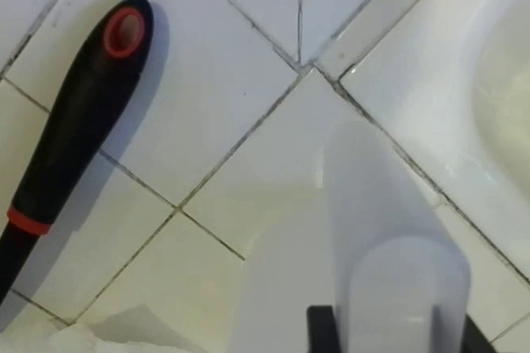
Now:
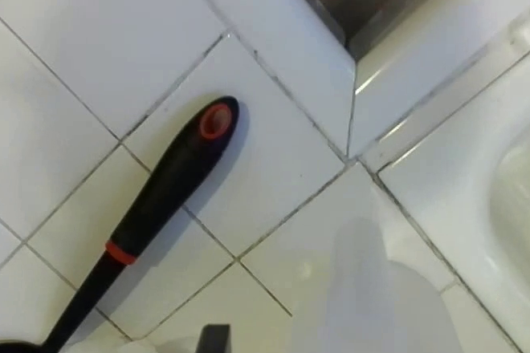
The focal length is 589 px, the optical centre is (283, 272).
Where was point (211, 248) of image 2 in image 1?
[144, 199]
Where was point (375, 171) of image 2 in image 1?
[335, 77]
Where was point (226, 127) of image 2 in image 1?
[140, 40]
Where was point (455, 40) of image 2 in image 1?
out of view
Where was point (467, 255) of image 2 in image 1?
[453, 168]
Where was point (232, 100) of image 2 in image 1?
[141, 2]
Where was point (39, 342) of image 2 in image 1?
out of view
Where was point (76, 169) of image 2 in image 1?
out of view
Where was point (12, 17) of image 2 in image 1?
out of view
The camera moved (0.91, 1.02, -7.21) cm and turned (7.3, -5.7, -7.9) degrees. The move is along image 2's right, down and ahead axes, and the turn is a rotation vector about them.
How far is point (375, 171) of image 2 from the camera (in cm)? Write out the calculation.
In image 1: (335, 77)
Lens distortion: small
Without the rotation = (335, 77) rotated by (-7.3, 5.7, 7.9) degrees = (413, 168)
Shift in x = 413 - 375 = 38 px
Pixels from centre = 413 - 283 = 130 px
Depth = (focal length × move right - pixels from centre × move ahead) / shift = (589 × 0.91 - 130 × (-7.21)) / 38 = (535.99 - (-937.3)) / 38 = 1473.29 / 38 = 38.8 cm
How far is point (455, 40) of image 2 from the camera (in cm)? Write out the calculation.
In image 1: out of view, so can't triangulate
Depth by eye ≈ 34.4 cm
